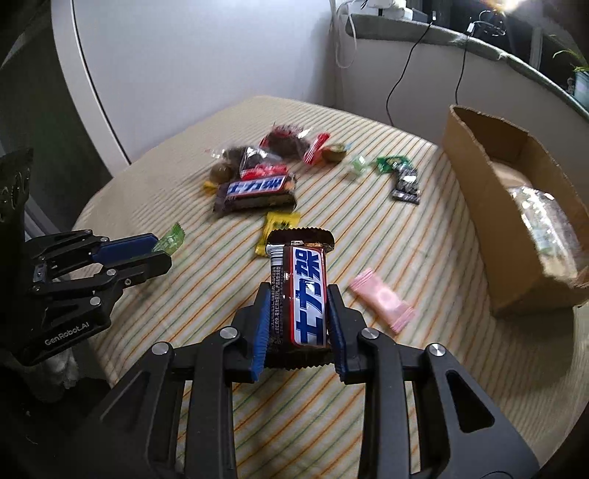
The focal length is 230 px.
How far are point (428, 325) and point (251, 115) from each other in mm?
381

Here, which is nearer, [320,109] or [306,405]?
[306,405]

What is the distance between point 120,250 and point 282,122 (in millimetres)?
280

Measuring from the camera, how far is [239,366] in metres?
0.063

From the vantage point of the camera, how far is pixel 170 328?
0.136 meters

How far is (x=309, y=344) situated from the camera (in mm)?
89

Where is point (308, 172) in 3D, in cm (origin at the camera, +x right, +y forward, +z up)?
(1.2, 23.2, 6.3)

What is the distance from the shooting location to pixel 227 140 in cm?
29.4

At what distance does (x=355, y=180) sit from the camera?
0.717 ft

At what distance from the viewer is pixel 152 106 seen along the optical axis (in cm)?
29.7

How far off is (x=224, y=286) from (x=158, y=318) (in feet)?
0.202

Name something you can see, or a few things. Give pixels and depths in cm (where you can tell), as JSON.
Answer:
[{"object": "pink packet", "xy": [383, 299], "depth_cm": 14.0}, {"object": "open cardboard box", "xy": [515, 214]}, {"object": "yellow packet", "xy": [274, 223], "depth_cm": 18.3}]

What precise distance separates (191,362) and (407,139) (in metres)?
0.328

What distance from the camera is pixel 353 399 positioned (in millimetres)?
103

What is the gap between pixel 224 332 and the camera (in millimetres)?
74

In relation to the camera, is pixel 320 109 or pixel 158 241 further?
pixel 320 109

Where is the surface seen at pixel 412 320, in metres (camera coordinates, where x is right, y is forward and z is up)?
(0.078, 0.131, -0.060)
